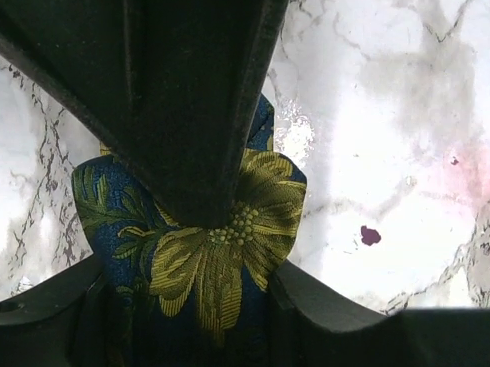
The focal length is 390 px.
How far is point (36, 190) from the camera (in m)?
0.151
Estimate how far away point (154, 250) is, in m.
0.099
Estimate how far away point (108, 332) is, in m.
0.080
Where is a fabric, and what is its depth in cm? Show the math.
Pixel: (187, 297)
Edges: (107, 280), (292, 245)
Span in pixels = √((292 - 107)² + (280 - 245)²) = 188 px
Physical span ≈ 4.8 cm
Depth = focal length × physical span / span in pixels = 390 × 4.8 / 188 = 10.0 cm
